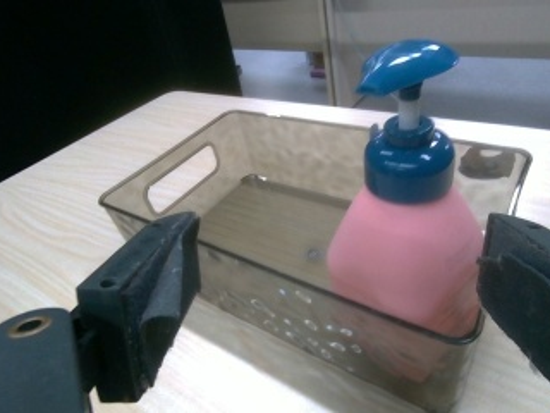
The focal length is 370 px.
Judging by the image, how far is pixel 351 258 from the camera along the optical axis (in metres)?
0.174

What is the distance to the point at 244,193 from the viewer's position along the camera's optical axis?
383 millimetres

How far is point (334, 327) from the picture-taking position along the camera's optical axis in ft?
0.622

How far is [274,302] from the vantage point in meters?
0.211

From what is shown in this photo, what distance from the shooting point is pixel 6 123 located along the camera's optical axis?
3.135 ft

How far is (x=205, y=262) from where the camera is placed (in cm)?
23.3

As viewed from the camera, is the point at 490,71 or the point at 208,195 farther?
the point at 490,71

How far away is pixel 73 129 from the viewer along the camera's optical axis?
1.106 metres

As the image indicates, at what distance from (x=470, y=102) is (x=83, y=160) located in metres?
1.799

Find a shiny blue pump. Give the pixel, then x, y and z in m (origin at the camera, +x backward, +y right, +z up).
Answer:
(408, 69), at (-0.112, 0.041, 0.042)

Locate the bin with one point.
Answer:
(198, 184)

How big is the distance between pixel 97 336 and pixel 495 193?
27.1 cm

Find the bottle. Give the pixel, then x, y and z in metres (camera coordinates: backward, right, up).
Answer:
(408, 258), at (-0.153, 0.056, -0.022)

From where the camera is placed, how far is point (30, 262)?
368 mm

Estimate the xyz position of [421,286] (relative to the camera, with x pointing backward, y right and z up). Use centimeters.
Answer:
(-15.5, 6.3, -3.4)

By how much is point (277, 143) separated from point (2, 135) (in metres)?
0.897

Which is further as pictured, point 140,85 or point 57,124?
point 140,85

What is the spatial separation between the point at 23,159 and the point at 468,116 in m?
1.718

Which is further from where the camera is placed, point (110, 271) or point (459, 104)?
point (459, 104)

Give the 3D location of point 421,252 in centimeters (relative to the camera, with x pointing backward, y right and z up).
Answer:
(-15.1, 6.1, -1.9)
